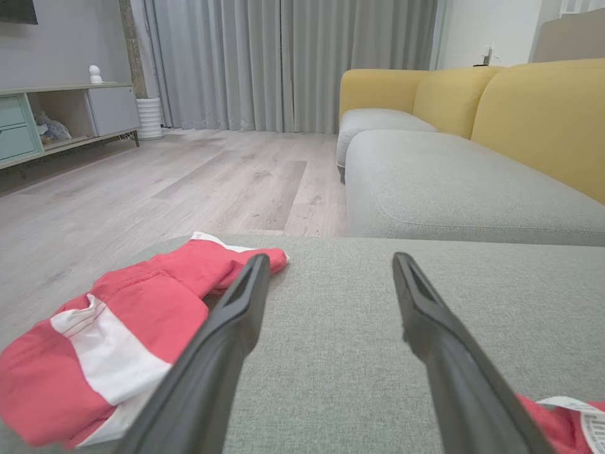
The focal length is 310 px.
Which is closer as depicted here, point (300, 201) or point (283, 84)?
point (300, 201)

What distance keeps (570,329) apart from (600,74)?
914 millimetres

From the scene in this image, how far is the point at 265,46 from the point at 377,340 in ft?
12.310

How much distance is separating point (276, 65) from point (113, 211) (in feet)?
8.655

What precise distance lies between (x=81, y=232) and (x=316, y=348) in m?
1.395

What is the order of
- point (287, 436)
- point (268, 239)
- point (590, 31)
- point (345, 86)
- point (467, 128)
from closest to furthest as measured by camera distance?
point (287, 436) → point (268, 239) → point (590, 31) → point (467, 128) → point (345, 86)

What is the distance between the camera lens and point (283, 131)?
372.1 centimetres

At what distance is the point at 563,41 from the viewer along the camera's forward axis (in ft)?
4.047

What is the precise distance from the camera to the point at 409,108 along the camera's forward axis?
2.640 m

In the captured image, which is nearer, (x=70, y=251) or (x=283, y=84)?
(x=70, y=251)

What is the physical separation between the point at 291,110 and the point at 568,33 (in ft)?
9.081

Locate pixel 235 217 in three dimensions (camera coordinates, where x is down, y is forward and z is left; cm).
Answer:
(-4.4, 143.2, 30.0)

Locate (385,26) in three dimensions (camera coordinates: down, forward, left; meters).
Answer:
(-2.099, 3.183, -0.865)

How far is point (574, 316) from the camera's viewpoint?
24.9 cm

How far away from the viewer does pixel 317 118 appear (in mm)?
3635

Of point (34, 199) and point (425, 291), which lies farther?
point (34, 199)

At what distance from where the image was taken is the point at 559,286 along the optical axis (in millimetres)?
294

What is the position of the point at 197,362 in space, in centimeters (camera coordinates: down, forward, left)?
(2.8, 6.4, 2.2)

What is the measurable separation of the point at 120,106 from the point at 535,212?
2849mm

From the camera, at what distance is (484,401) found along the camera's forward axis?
0.055 metres

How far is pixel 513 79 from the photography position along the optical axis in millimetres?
1156

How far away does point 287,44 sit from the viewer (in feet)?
10.971

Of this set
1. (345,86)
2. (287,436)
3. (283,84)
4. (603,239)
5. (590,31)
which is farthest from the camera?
(283,84)
